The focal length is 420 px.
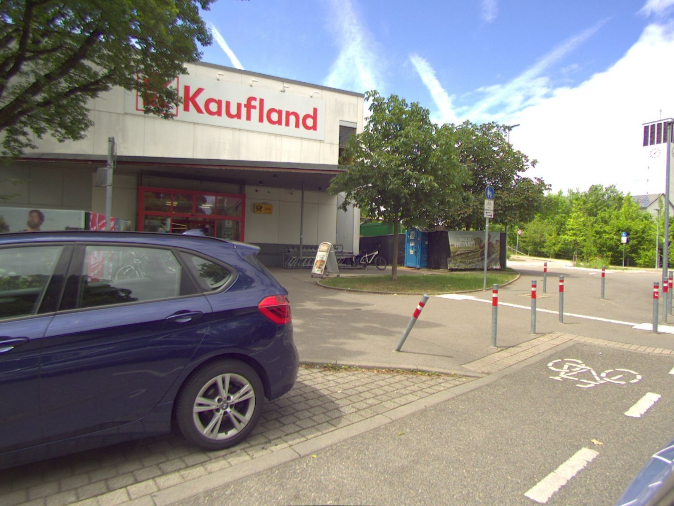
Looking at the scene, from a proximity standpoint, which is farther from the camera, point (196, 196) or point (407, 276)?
point (196, 196)

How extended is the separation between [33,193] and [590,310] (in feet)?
73.5

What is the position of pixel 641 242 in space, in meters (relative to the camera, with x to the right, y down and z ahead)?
(28.92, -0.94, 40.23)

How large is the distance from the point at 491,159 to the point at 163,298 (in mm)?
20118

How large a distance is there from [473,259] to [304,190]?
1008 centimetres

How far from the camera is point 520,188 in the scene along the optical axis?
19910 mm

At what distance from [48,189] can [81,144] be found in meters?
2.57

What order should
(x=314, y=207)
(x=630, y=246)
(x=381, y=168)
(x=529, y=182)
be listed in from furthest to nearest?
1. (x=630, y=246)
2. (x=314, y=207)
3. (x=529, y=182)
4. (x=381, y=168)

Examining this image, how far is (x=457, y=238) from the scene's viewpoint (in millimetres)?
20922

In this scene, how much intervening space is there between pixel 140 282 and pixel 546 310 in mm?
8893

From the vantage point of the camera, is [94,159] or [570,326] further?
[94,159]

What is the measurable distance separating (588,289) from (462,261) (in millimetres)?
7807

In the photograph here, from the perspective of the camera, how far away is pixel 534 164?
2275cm

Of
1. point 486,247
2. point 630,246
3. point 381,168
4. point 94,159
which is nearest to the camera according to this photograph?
point 381,168

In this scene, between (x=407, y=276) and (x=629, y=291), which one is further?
(x=407, y=276)

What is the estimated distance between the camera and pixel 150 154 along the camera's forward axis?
69.1 feet

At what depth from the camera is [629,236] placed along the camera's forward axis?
4030cm

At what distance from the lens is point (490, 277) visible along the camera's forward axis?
16.5 meters

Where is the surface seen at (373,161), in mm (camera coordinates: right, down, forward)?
(1154, -2775, 13143)

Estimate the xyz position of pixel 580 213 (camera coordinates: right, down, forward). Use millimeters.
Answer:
(26929, -4157, 46669)

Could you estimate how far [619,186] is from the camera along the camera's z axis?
55488 millimetres

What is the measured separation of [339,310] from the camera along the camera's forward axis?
353 inches

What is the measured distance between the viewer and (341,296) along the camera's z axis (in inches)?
449
